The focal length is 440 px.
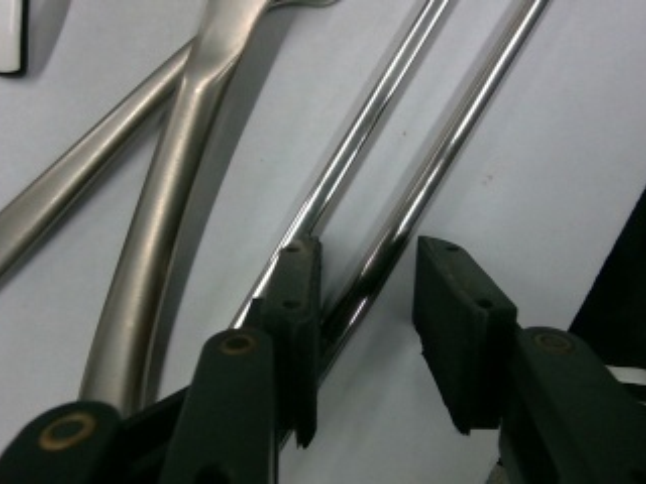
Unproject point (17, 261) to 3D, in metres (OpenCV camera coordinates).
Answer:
(-0.079, 0.005, 0.114)

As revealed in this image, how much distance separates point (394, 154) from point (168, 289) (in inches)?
2.61

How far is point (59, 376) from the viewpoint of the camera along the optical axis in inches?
4.59

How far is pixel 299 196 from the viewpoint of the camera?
0.109 metres

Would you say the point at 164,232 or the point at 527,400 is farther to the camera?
the point at 164,232

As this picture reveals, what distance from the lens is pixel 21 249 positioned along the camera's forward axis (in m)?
0.113

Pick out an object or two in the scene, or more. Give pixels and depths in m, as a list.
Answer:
- knife (162, 216): 0.104 m
- fork (27, 232): 0.112 m
- metal chopsticks (416, 190): 0.107 m

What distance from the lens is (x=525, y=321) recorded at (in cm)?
10.9

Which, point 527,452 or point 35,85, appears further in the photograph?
point 35,85

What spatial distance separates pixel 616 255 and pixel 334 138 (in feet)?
0.387

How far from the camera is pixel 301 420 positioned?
0.071 metres

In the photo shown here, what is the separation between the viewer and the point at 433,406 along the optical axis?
112 mm

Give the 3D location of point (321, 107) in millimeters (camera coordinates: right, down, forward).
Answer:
(0, -33, 107)

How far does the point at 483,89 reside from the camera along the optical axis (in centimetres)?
10.4

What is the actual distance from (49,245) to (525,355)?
11.3cm

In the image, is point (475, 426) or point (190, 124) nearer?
point (475, 426)

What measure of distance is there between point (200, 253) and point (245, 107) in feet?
0.124

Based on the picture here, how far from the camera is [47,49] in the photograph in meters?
0.109
